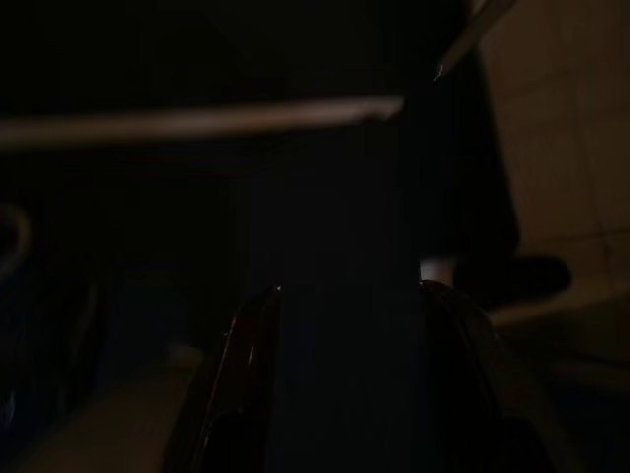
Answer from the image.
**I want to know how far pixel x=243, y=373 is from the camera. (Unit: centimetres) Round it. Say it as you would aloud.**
Seven centimetres

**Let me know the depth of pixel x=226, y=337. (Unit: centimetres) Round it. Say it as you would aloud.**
Eight centimetres

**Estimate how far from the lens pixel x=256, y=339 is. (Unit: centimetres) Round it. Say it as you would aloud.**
Eight centimetres

